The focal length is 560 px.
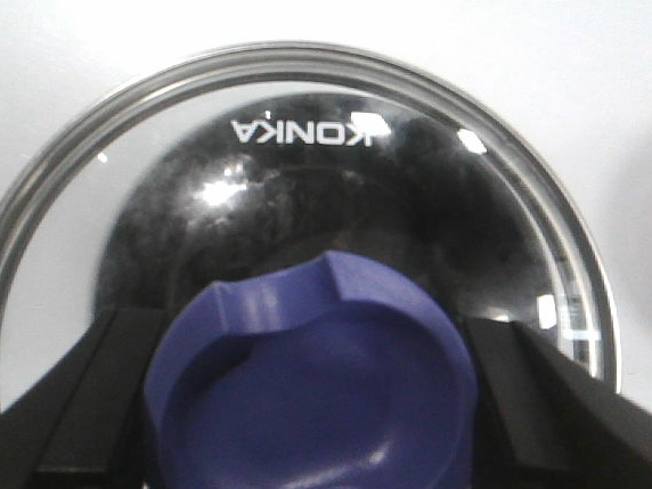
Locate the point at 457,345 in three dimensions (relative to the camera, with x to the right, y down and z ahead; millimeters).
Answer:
(21, 16, 90)

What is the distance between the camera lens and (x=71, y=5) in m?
0.29

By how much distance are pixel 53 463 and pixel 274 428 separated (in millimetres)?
32

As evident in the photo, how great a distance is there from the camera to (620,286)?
301mm

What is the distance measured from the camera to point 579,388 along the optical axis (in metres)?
0.08

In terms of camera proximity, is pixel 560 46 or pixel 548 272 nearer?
pixel 548 272

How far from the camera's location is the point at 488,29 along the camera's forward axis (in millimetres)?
302

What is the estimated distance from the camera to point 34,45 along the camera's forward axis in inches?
11.30

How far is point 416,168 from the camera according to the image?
0.18 m

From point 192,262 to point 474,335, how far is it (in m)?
0.10

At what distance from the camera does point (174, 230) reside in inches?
7.07

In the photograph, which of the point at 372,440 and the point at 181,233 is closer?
the point at 372,440

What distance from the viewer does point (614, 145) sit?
11.97 inches

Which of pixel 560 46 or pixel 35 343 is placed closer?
pixel 35 343

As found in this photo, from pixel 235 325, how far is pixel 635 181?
0.29 m

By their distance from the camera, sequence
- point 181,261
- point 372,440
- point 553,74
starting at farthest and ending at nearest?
point 553,74 → point 181,261 → point 372,440

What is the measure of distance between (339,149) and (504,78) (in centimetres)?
16.2

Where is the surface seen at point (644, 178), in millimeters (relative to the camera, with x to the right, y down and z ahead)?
(170, -36, 304)

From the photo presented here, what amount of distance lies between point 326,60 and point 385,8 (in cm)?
14.4

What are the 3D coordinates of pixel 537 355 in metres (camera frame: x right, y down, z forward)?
(0.035, 0.018, 0.095)

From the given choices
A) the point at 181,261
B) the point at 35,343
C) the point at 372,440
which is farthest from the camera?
the point at 35,343

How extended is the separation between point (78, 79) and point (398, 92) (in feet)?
0.63

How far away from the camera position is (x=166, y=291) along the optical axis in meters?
0.18
